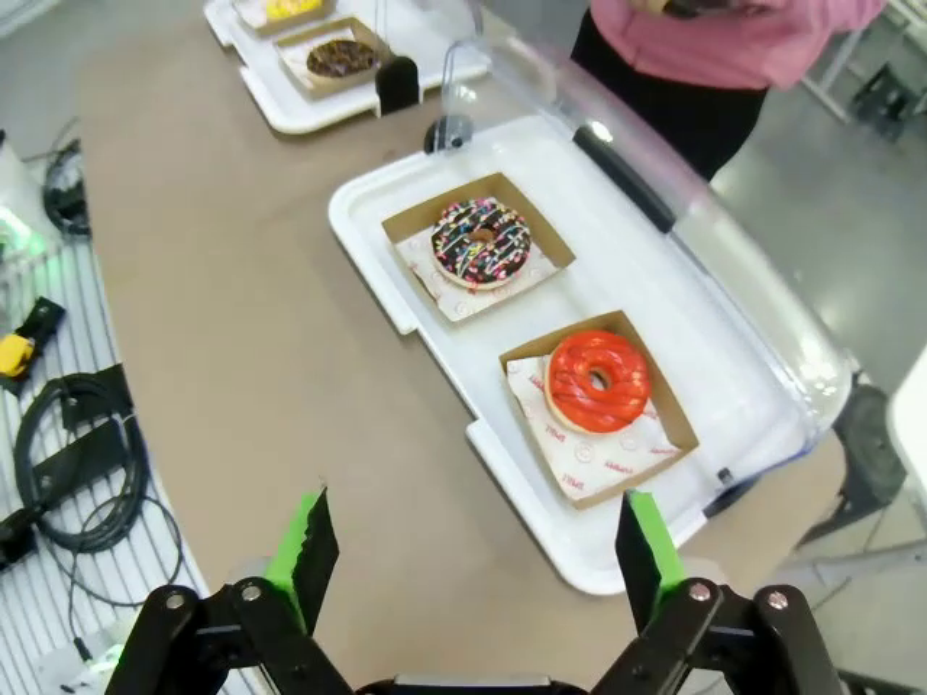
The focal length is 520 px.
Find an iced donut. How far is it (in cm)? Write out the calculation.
Location: (481, 239)
Endpoints: (438, 221), (523, 264)
Apparent span = sqrt((523 - 438)^2 + (264 - 221)^2) = 95 px
Real span: about 9.0 cm
Depth = focal length * real span / apparent span = 520 * 9.0 / 95 = 49.3 cm
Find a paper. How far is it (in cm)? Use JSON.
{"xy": [590, 464], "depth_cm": 42.8}
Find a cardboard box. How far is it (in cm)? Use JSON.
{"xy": [294, 49], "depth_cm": 63.9}
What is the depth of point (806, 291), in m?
1.70
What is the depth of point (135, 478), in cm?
52.3
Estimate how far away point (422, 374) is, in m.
0.46
